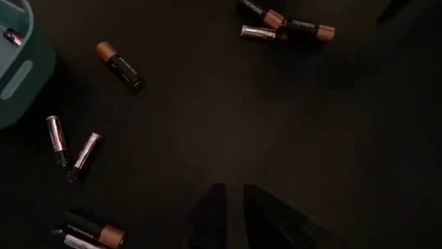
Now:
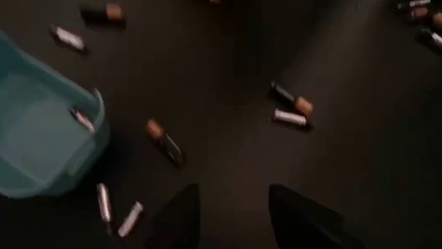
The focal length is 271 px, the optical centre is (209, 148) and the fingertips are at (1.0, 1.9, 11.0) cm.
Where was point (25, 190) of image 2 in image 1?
out of view
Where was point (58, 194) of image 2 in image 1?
[1, 127]
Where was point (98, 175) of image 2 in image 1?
[49, 108]
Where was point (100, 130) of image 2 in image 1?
[31, 46]
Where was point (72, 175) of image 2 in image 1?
[5, 100]
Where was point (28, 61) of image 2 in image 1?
out of view
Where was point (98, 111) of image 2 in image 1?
[29, 25]
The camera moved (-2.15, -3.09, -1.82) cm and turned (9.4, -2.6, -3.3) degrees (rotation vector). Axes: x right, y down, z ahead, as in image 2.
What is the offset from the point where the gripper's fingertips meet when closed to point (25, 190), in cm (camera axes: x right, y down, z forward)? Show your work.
Match in image 1: out of view, so can't triangulate
Depth: about 19.7 cm
Right of the camera = (x - centre x) * depth / focal length = (25 - 209) * 19.7 / 271 = -13.4 cm
Down from the camera = (y - centre y) * depth / focal length = (190 - 148) * 19.7 / 271 = 3.1 cm
From the fingertips = (right, down, depth) - fingertips = (-13.4, 3.1, 19.7) - (1.0, 1.9, 11.0) = (-14.4, 1.2, 8.7) cm
If I closed now, would that point be between the fingertips? no
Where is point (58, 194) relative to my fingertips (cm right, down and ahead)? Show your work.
Match in image 1: (1, 127)
Lens distortion: small
Without the rotation = (1, 127) rotated by (-9.4, 2.6, 3.3) degrees = (21, 160)
Disparity in x = 21 - 58 = -37 px
Pixels from centre = 21 - 209 = -188 px
Depth = (focal length * move right - pixels from centre * move ahead) / disparity = (271 * (-2.15) - (-188) * (-1.82)) / (-37) = (-582.65 - 342.16) / (-37) = -924.81 / (-37) = 25.0 cm
Right of the camera = (x - centre x) * depth / focal length = (58 - 209) * 25.0 / 271 = -13.9 cm
Down from the camera = (y - centre y) * depth / focal length = (194 - 148) * 25.0 / 271 = 4.2 cm
From the fingertips = (right, down, depth) - fingertips = (-13.9, 4.2, 25.0) - (1.0, 1.9, 11.0) = (-14.9, 2.3, 14.0) cm
If I closed now, would that point be between the fingertips? no
